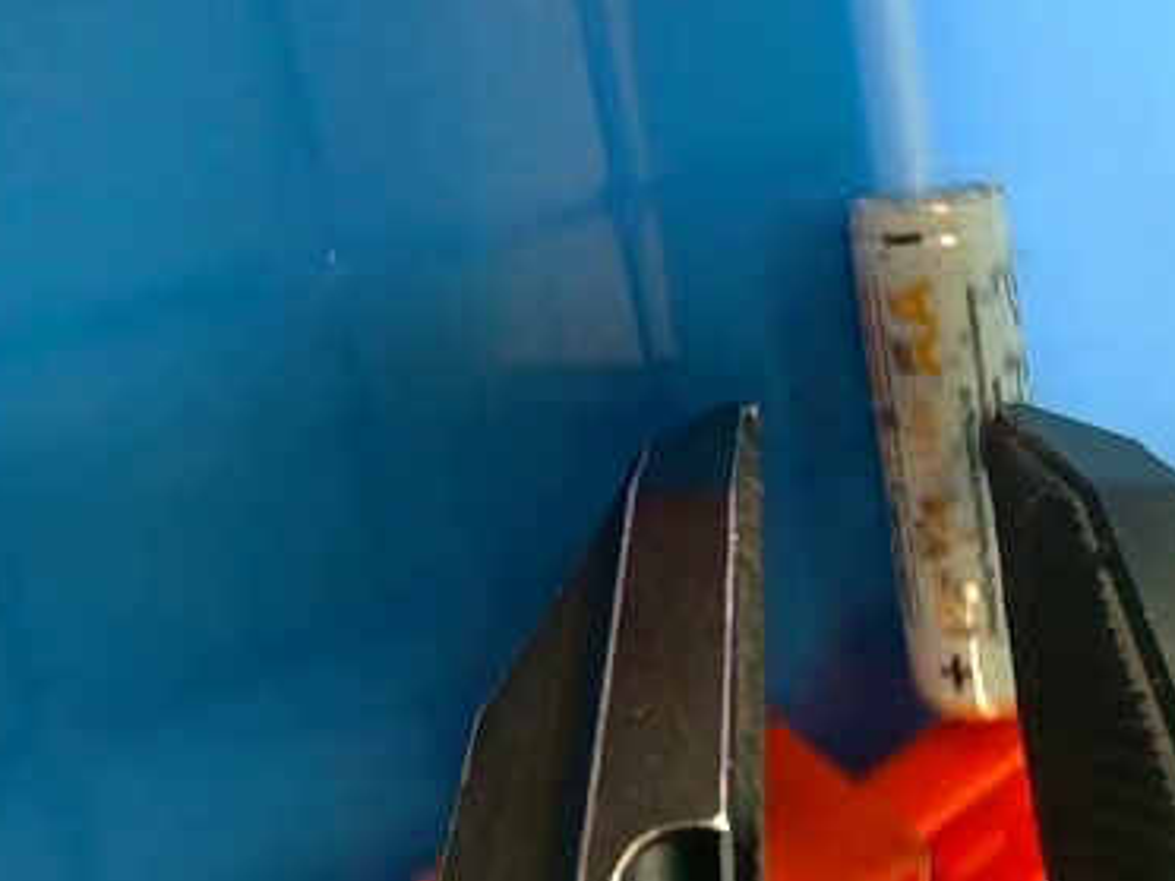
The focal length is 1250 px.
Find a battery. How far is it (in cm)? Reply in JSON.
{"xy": [936, 269], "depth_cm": 10.7}
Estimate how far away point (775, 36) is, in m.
0.11
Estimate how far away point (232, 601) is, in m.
0.09
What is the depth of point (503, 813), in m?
0.06
